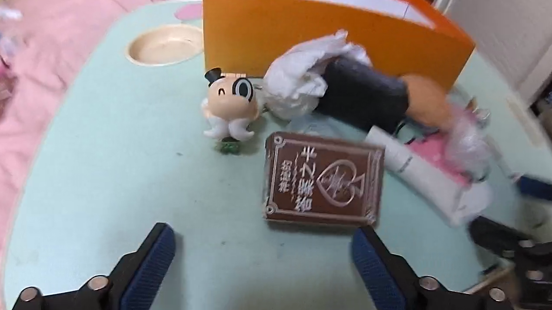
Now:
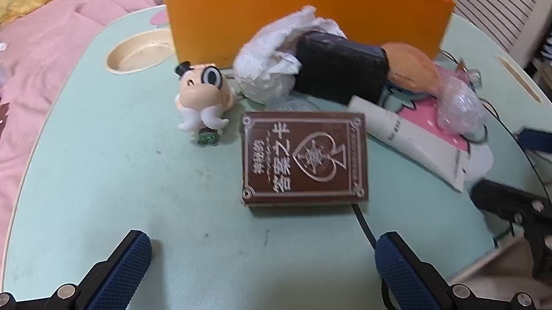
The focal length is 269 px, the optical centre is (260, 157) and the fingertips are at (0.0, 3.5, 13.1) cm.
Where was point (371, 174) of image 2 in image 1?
[382, 203]
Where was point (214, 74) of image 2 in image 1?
[246, 86]
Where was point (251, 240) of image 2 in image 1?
[266, 252]
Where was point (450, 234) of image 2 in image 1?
[445, 263]
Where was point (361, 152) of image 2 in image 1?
[378, 183]
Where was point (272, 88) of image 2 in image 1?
[298, 107]
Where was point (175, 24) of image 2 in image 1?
[208, 28]
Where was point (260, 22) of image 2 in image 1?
[293, 39]
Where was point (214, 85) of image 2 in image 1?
[245, 97]
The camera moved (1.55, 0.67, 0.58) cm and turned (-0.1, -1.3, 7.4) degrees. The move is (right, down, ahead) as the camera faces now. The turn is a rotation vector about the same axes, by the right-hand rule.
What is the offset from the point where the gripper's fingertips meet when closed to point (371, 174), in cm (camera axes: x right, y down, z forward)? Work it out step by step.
Match in image 1: (382, 203)
Lens distortion: too large to triangulate
Estimated depth ≈ 13.7 cm
Right of the camera ≈ 6.0 cm
Down from the camera ≈ 0.9 cm
Offset = (right, down, depth) - fingertips = (6.0, 0.9, 13.7) - (0.0, 3.5, 13.1) = (6.0, -2.6, 0.6) cm
Between the fingers? no
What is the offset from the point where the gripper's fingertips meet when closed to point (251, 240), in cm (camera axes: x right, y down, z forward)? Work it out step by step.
Match in image 1: (266, 252)
Lens distortion: small
Without the rotation = (266, 252) rotated by (0.1, 1.3, -7.4) degrees = (284, 250)
Disparity in x = 284 - 251 = 33 px
Pixels from centre = 284 - 260 = 24 px
Depth = (focal length × move right - pixels from centre × move ahead) / disparity = (269 × 1.55 - 24 × 0.58) / 33 = (416.95 - 13.92) / 33 = 403.03 / 33 = 12.2 cm
Right of the camera = (x - centre x) × depth / focal length = (251 - 260) × 12.2 / 269 = -0.4 cm
Down from the camera = (y - centre y) × depth / focal length = (240 - 157) × 12.2 / 269 = 3.8 cm
Offset = (right, down, depth) - fingertips = (-0.4, 3.8, 12.2) - (0.0, 3.5, 13.1) = (-0.4, 0.3, -0.9) cm
Between the fingers? yes
